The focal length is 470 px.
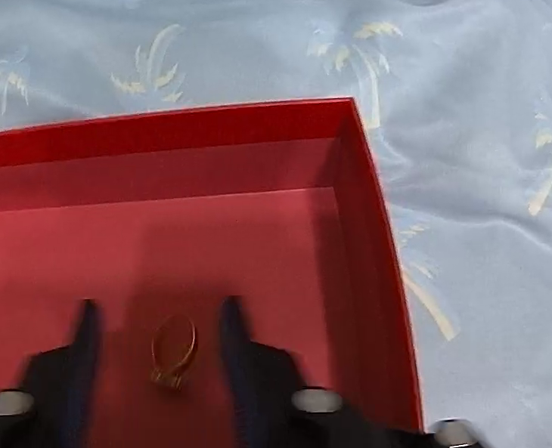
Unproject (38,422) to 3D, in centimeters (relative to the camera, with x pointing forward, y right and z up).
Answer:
(6.9, -3.9, -3.6)

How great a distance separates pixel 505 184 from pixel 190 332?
13.4cm

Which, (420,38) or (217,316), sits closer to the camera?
(217,316)

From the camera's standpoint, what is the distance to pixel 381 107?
0.181 metres

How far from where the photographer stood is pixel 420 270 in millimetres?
171

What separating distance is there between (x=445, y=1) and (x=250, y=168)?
0.396 feet

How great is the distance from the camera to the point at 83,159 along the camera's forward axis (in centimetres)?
16.0

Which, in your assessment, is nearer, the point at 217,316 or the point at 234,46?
the point at 217,316

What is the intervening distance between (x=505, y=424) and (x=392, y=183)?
102 millimetres

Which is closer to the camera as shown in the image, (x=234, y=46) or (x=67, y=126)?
(x=67, y=126)

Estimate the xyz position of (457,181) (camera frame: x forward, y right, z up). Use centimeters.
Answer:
(17.8, 7.3, 1.6)

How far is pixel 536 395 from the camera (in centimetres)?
14.5

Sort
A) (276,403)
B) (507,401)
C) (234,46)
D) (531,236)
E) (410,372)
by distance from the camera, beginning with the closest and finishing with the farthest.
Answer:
1. (276,403)
2. (410,372)
3. (507,401)
4. (531,236)
5. (234,46)

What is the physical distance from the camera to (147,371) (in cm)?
14.9

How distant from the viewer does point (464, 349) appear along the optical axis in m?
0.156

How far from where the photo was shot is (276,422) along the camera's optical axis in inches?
3.15

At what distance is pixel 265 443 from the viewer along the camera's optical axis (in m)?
0.076

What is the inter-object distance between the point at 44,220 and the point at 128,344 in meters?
0.064

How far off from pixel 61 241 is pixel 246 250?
0.072m

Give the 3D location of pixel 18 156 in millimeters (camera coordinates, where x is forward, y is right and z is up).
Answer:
(154, -95, 25)

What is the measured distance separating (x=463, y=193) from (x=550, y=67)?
85mm

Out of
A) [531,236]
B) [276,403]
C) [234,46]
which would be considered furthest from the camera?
[234,46]

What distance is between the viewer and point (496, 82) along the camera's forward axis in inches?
7.09
